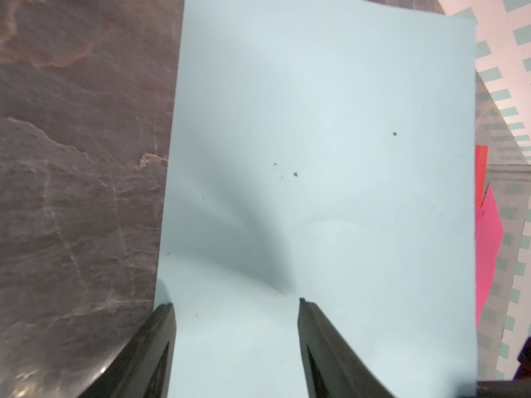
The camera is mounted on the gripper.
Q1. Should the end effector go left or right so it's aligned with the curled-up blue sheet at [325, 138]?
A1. right

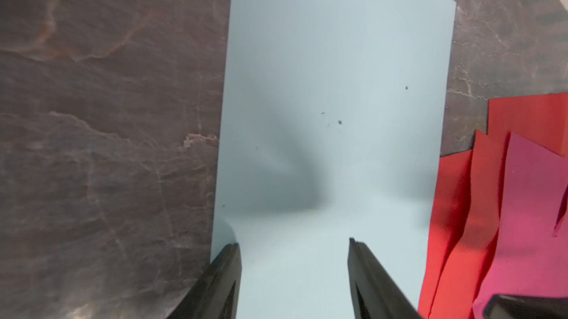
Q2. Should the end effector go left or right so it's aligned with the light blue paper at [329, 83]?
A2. right

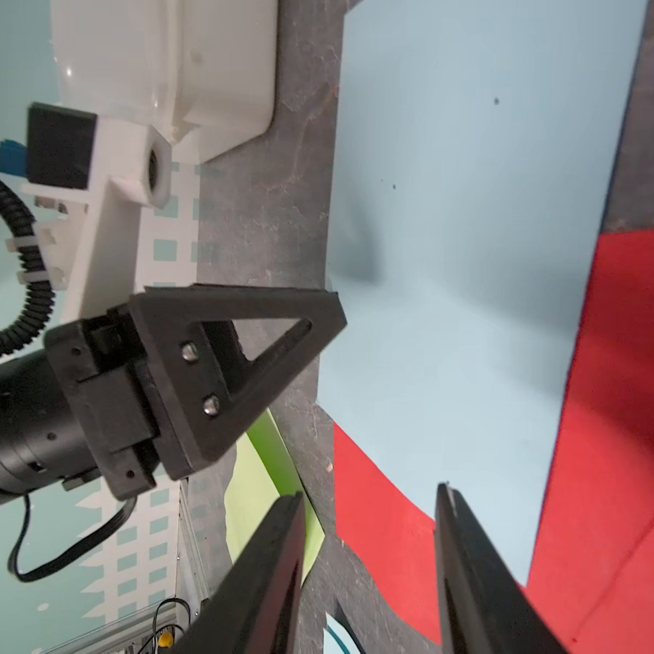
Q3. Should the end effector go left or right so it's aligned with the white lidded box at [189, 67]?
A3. left

